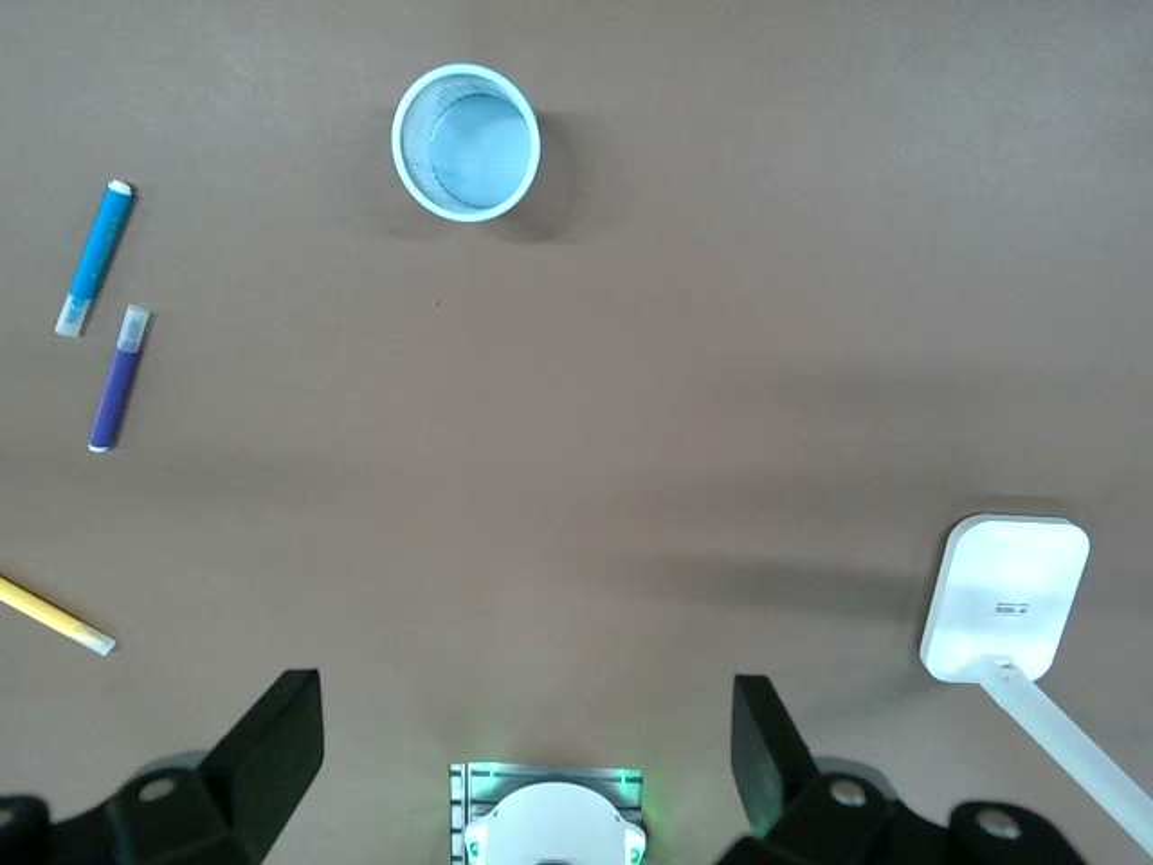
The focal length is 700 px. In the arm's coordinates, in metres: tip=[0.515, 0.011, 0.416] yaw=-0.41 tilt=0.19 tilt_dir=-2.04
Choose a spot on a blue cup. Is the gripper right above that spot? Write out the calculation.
Blue cup: pixel (465, 134)
Spot straight below the gripper: (567, 352)
Error right in the picture ~ -0.072 m
Error up in the picture ~ 0.164 m
Picture right, in the arm's axes = (cos(yaw), sin(yaw)) = (cos(-0.41), sin(-0.41)) = (0.917, -0.399)
Picture up, in the arm's axes = (-sin(yaw), cos(yaw)) = (0.399, 0.917)
Move = error right * picture right + error up * picture up = -0.072 * (0.917, -0.399) + 0.164 * (0.399, 0.917) = (-0.001, 0.179) m
Target = tip + move = (0.515, 0.011) + (-0.001, 0.179) = (0.514, 0.190) m
Distance to move = sqrt((-0.001)**2 + 0.179**2) = 0.179 m
Lined up (within 0.02 m)? 0.179 >= 0.02, so no
